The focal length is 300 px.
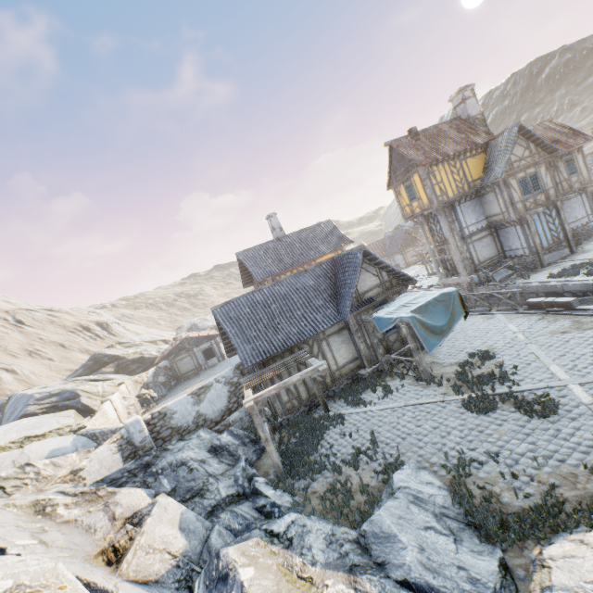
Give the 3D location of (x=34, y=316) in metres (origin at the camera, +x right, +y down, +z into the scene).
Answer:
(-59.04, 4.49, 66.88)

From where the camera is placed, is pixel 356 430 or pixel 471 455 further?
pixel 356 430

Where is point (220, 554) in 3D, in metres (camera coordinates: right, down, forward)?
(-1.37, 4.69, 5.39)

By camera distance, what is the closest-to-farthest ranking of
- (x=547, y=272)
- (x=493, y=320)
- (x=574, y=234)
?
(x=493, y=320) < (x=547, y=272) < (x=574, y=234)

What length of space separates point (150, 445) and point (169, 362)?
2186 cm

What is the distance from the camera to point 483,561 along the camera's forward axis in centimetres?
542

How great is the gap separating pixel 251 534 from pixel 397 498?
3.48 metres

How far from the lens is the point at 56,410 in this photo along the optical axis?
24.7m

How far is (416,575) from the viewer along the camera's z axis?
16.8 ft

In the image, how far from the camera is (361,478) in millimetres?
8656

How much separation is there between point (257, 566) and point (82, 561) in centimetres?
397

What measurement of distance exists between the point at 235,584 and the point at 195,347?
3201 cm

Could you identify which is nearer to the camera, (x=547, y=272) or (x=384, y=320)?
(x=384, y=320)

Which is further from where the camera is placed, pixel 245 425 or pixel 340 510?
pixel 245 425

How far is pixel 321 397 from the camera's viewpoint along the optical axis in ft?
44.3

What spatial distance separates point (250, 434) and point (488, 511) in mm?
10313

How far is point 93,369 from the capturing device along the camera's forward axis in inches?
1598

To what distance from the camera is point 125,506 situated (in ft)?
28.7

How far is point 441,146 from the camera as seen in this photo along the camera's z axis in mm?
22016

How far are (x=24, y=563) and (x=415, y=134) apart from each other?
28077mm

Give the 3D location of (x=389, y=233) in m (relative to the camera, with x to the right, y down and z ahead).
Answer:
(22.26, -15.17, 70.88)

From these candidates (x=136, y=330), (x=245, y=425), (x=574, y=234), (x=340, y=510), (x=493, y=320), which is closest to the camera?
(x=340, y=510)

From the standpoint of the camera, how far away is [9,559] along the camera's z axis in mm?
4863
